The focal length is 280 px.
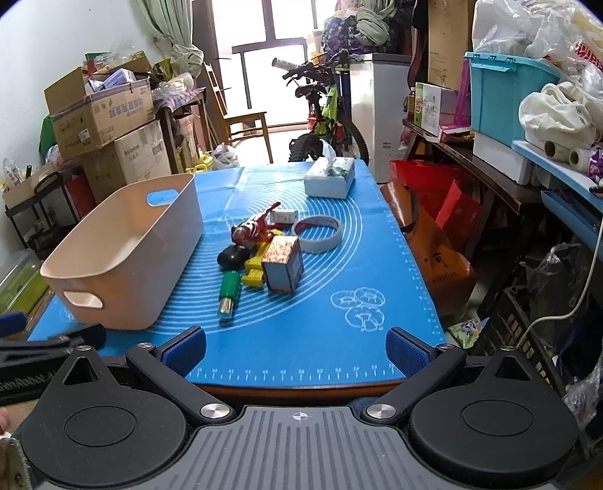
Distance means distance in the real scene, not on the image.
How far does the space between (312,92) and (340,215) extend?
762 mm

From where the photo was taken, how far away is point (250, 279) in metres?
0.391

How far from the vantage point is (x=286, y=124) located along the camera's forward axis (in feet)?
10.071

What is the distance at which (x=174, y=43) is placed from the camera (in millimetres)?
1419

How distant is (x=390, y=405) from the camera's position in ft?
0.197

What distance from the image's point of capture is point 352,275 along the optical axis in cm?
40.2

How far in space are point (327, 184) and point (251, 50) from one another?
300.8cm

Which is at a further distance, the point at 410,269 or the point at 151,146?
the point at 151,146

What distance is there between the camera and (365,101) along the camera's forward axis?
151.9 cm

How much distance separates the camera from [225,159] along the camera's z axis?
191.4 cm

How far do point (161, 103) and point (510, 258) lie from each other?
1659 mm

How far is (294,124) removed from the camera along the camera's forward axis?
3.086 m

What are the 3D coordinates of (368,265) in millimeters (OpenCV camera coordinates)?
(101, 0, 413)

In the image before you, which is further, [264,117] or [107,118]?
[264,117]

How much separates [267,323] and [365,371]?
0.442 feet

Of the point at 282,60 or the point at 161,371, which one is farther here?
the point at 282,60

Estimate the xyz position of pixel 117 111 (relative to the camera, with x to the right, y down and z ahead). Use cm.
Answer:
(-77.5, -65.3, 87.2)

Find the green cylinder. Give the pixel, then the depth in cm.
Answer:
[229,290], 37.3 cm
